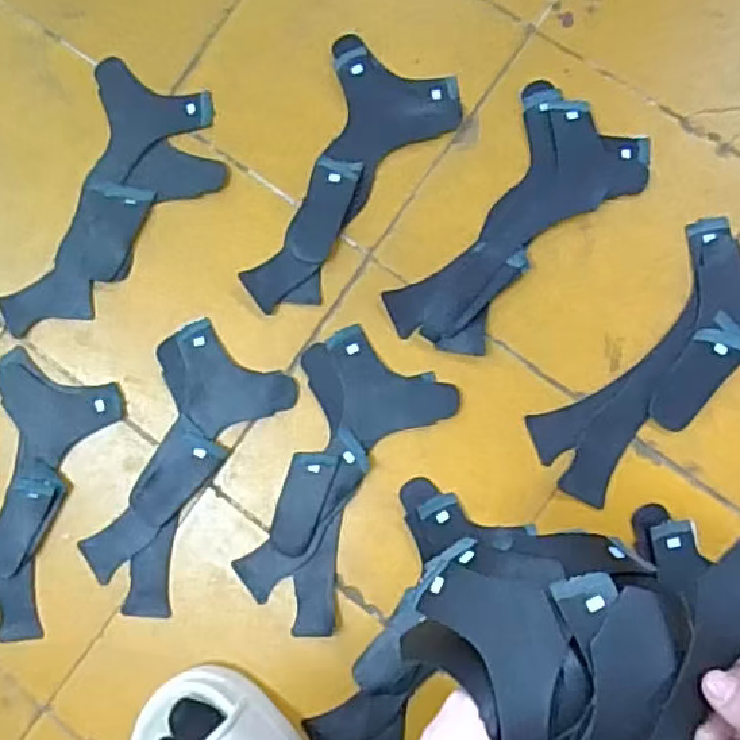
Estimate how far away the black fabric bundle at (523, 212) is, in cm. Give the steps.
Edges: (590, 107), (427, 340)
True size ≈ 19.8 cm
Size in pixels = √((590 - 427)² + (340 - 107)²) = 284 px
Focal length ≈ 770 px
Distance from the camera = focal length · true size / size in pixels = 770 · 19.8 / 284 = 53.7 cm
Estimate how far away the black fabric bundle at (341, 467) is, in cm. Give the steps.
Edges: (435, 376), (293, 631)
True size ≈ 20.6 cm
Size in pixels = √((435 - 293)² + (631 - 376)²) = 292 px
Distance from the camera = focal length · true size / size in pixels = 770 · 20.6 / 292 = 54.3 cm
